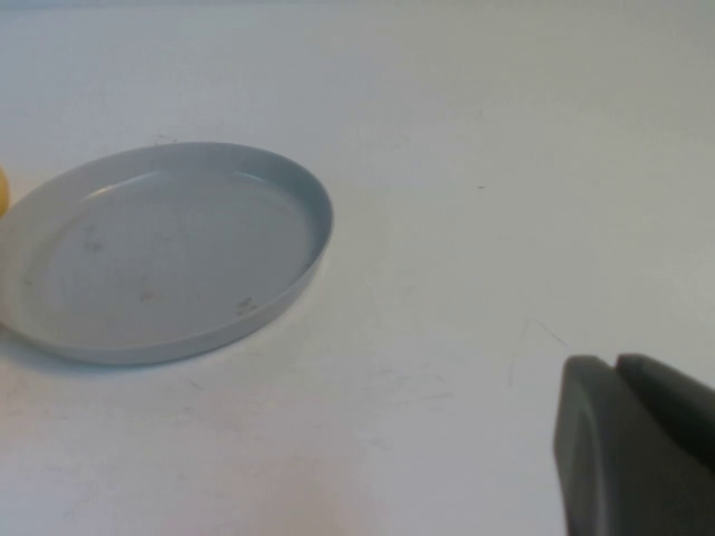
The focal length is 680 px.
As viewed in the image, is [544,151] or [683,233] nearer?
[683,233]

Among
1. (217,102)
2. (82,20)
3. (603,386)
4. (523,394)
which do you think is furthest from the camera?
(82,20)

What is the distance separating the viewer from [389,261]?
35.8 cm

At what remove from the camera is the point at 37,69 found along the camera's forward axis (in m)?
0.557

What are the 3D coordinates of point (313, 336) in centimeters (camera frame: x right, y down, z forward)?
(-2.0, 2.6, 31.9)

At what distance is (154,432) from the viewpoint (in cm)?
28.2

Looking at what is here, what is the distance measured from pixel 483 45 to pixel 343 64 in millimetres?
118

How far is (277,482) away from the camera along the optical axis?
261mm

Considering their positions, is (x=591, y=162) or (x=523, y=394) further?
(x=591, y=162)

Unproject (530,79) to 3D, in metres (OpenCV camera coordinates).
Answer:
(0.131, -0.152, 0.512)

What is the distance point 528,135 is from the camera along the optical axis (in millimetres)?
451

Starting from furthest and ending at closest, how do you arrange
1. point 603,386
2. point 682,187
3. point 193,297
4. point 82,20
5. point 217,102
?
point 82,20 → point 217,102 → point 682,187 → point 193,297 → point 603,386

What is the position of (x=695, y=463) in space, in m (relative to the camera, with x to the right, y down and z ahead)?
(0.040, 0.021, 0.081)

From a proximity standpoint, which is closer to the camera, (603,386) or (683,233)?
(603,386)

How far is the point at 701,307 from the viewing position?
322 mm

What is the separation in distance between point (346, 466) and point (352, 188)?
195mm

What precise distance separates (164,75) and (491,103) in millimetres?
256

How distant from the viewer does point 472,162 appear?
0.428 meters

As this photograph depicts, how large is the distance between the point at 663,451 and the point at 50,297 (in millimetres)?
320

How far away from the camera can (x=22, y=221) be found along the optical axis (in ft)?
1.218

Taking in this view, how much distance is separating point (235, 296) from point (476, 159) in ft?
0.615

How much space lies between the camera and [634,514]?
0.069 metres

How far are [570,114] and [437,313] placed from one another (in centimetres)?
22.2
